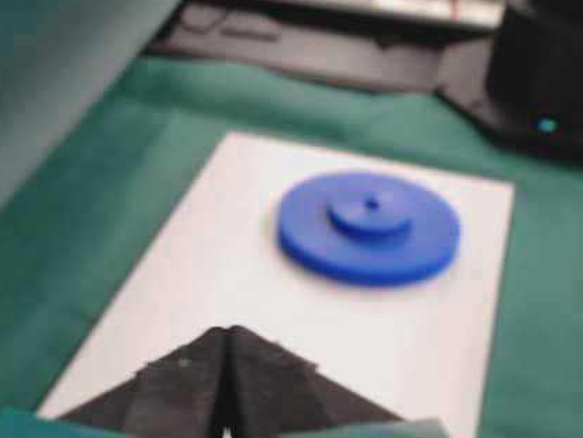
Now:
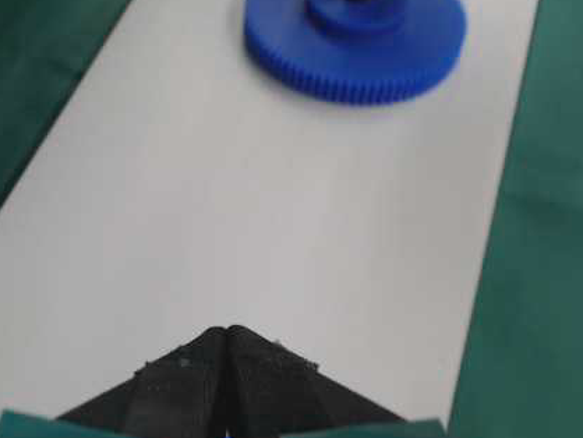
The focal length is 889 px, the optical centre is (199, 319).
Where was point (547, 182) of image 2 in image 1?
[522, 409]
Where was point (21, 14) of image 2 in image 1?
[45, 268]
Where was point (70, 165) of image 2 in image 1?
[86, 397]
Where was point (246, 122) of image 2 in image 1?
hidden
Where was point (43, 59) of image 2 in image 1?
[64, 306]
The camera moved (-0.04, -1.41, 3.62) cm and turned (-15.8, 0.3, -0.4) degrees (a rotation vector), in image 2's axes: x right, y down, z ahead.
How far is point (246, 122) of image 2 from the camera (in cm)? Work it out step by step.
Same point in image 1: hidden, so can't triangulate
Estimated depth ≈ 44.5 cm
